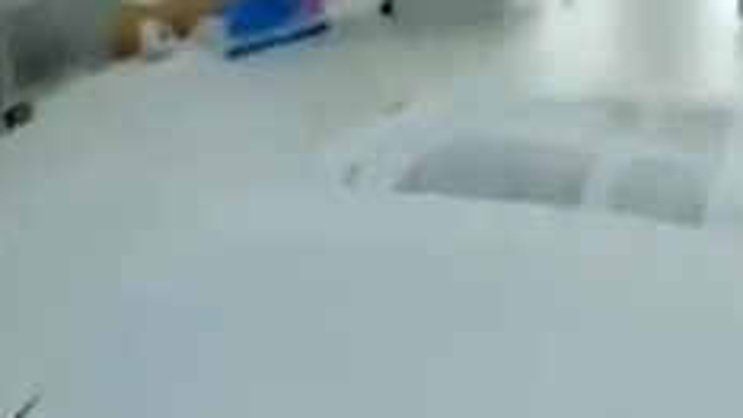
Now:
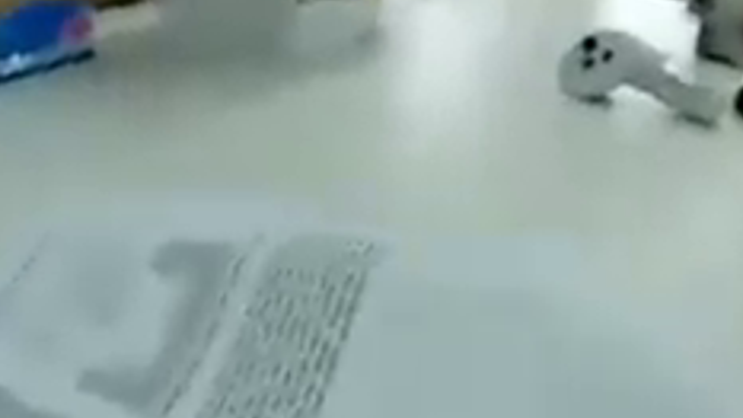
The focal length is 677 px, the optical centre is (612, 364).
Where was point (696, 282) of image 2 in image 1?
out of view
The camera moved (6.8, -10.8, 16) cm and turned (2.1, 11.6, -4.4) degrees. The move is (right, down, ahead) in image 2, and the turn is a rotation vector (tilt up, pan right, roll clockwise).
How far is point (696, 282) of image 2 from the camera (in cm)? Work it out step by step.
Same point in image 1: out of view, so can't triangulate
Depth ≈ 27.8 cm
